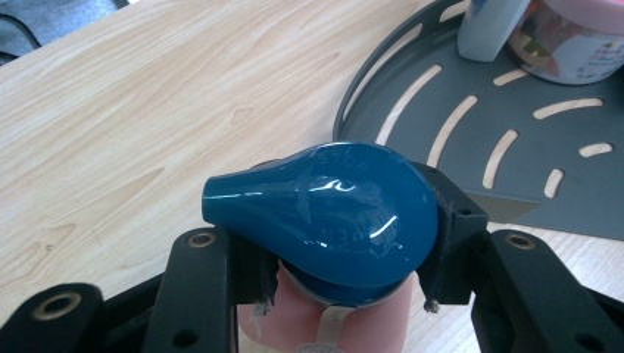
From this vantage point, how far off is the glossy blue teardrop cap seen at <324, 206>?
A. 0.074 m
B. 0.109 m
A
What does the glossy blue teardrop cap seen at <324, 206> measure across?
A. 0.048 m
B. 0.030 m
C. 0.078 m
A
